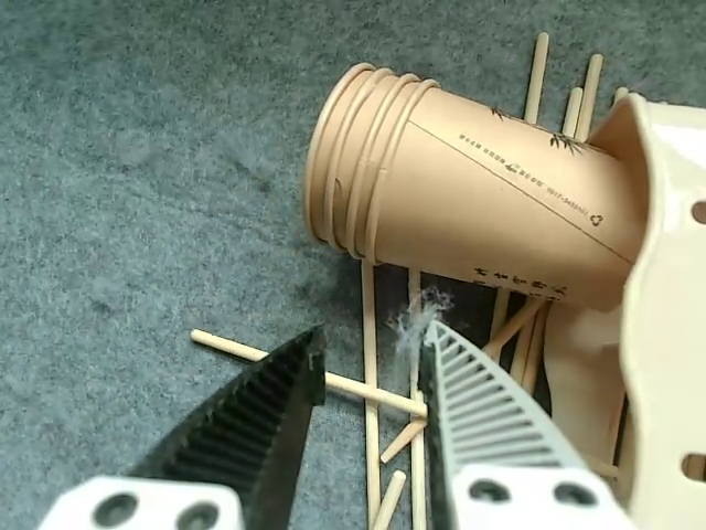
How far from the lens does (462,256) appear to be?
0.170m

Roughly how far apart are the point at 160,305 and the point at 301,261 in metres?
0.075

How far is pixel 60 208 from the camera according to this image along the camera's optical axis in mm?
270

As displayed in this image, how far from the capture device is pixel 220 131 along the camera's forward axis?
262 mm

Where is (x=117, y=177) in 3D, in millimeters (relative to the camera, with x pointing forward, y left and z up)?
(268, 125, 47)

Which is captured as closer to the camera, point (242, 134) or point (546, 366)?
point (546, 366)

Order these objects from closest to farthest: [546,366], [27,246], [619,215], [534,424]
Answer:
1. [534,424]
2. [619,215]
3. [546,366]
4. [27,246]

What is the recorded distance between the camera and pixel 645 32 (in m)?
0.233

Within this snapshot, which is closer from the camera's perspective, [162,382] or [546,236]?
[546,236]

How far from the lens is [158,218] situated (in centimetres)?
25.9

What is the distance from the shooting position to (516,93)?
0.238 metres

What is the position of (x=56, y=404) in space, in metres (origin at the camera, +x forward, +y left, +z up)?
(0.248, 0.146, -0.069)

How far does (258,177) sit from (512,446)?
0.651 ft

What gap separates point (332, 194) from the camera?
166 millimetres

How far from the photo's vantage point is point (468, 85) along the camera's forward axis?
0.244 metres

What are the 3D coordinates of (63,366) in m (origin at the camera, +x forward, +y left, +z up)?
(0.251, 0.145, -0.051)

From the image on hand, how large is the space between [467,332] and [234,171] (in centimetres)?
14.1

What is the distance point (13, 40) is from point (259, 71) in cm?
16.2

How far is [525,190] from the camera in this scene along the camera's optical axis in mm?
155

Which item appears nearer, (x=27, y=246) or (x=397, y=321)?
(x=397, y=321)

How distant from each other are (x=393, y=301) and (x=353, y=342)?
0.026 m

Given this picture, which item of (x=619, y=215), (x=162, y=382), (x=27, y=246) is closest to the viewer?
(x=619, y=215)
